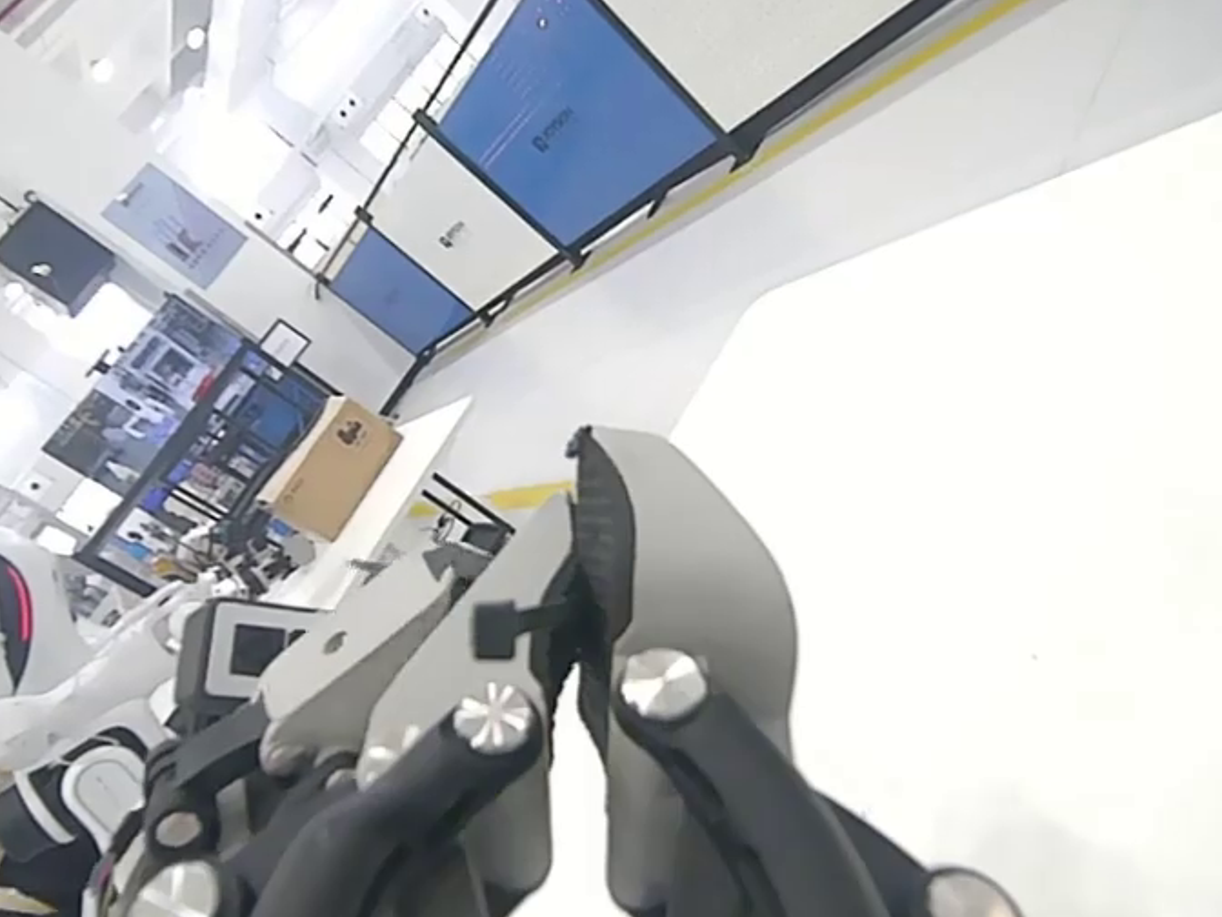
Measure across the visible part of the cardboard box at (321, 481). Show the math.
Real size ≈ 30.9 cm
Edge pixels: (292, 525), (371, 411)
Size in the image = √((371 - 292)² + (525 - 411)²) = 139 px
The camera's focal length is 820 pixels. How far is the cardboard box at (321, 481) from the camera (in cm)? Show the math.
Distance = focal length × real size / size in the image = 820 × 30.9 / 139 = 182.3 cm
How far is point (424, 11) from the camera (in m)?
5.200
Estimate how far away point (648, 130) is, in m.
3.213
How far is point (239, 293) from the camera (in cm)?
442.3
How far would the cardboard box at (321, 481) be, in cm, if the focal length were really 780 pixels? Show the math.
Distance = focal length × real size / size in the image = 780 × 30.9 / 139 = 173.4 cm
